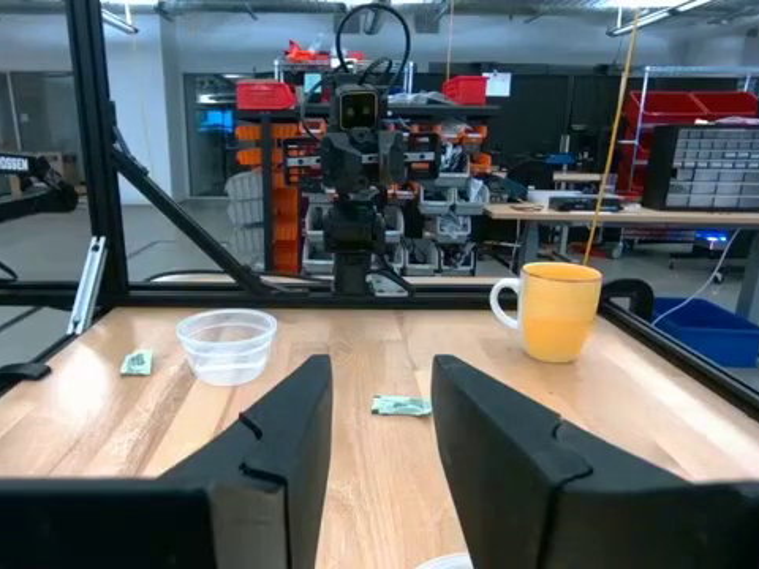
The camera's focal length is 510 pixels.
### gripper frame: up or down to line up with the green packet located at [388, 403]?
The gripper should go down.

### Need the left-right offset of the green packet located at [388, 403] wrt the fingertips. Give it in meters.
Approximately 0.044 meters to the right.

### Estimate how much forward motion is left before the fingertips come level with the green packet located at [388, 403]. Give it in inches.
Roughly 12.6 inches.

